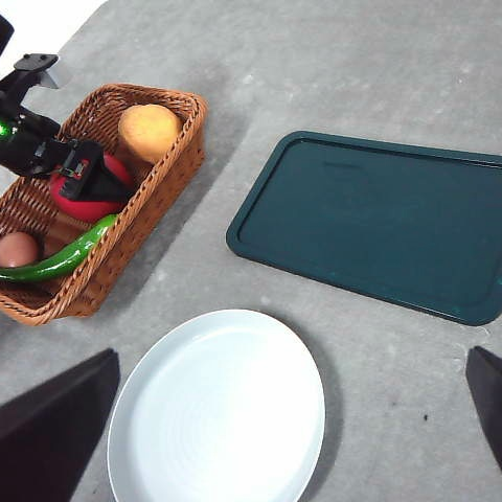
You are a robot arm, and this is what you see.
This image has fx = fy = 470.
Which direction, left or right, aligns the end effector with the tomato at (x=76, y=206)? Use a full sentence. Compared with the jaws, the tomato at (x=76, y=206) is off to the left.
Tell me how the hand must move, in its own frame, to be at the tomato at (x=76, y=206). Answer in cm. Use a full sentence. Measured from the fingertips in the gripper's own frame, the tomato at (x=76, y=206) lies 22.6 centimeters left, 6.5 centimeters down and 37.5 centimeters forward.
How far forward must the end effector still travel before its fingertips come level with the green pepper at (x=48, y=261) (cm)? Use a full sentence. In the pointing direction, the distance still to close between the jaws and the green pepper at (x=48, y=261) is 35.1 centimeters.
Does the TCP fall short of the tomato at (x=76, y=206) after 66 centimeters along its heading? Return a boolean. false
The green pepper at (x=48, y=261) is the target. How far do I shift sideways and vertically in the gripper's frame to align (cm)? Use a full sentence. The alignment correction needed for the green pepper at (x=48, y=261) in the gripper frame is 25.4 centimeters left and 11.8 centimeters down.
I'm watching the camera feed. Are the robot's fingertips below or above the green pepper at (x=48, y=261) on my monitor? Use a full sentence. In the shot, the robot's fingertips are below the green pepper at (x=48, y=261).
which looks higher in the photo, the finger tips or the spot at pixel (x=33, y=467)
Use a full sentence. In the photo, the finger tips appear higher than the spot at pixel (x=33, y=467).
